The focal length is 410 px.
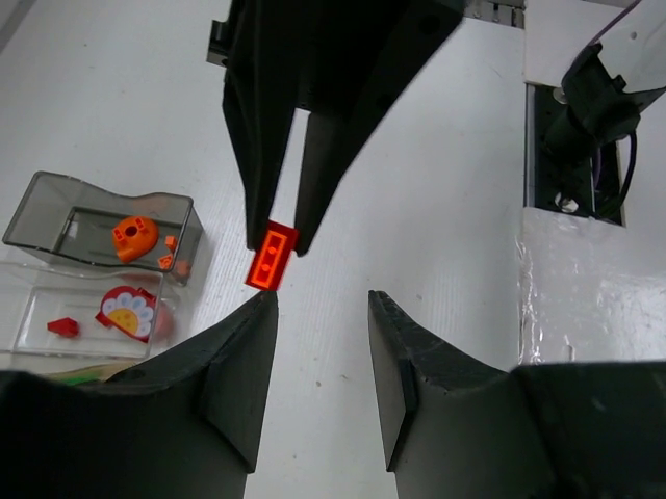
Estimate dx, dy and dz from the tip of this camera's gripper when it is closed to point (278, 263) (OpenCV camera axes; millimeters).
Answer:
(-19, -13, 28)

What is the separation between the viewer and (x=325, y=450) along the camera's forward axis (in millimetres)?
388

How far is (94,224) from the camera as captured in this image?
451 millimetres

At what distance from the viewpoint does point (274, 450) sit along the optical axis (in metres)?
0.385

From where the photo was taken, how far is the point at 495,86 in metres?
0.570

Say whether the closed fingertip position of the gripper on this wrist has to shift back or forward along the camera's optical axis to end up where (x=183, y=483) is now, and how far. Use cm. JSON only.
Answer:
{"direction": "back", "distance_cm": 8.0}

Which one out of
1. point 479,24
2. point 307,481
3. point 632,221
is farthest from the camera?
point 479,24

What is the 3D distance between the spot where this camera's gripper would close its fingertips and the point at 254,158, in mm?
66

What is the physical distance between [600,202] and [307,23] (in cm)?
51.3

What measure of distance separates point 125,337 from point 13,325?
4.45 inches

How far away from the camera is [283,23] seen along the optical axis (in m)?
0.132

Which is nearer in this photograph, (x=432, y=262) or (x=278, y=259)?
(x=278, y=259)

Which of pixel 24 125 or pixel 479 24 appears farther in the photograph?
pixel 479 24

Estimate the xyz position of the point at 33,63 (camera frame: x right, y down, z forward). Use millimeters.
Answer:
(-391, -248, 522)

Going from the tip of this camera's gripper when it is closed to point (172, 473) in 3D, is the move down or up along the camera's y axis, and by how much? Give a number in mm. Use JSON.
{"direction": "down", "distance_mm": 19}

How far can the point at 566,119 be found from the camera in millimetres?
483

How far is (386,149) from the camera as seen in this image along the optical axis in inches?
20.36

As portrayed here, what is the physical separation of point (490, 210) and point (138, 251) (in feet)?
1.342

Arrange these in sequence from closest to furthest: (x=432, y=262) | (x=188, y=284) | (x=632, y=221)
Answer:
(x=188, y=284), (x=432, y=262), (x=632, y=221)

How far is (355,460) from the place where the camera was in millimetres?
388

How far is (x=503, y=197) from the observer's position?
50.6 centimetres

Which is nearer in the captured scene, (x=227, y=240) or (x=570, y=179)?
(x=227, y=240)

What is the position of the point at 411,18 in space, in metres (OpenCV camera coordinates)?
(0.025, -0.078, 0.133)

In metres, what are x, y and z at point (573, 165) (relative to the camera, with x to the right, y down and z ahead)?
(0.306, -0.115, 0.520)

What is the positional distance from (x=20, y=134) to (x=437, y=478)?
60.4 centimetres

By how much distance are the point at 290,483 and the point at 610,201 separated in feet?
1.644

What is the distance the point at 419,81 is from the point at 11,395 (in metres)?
0.603
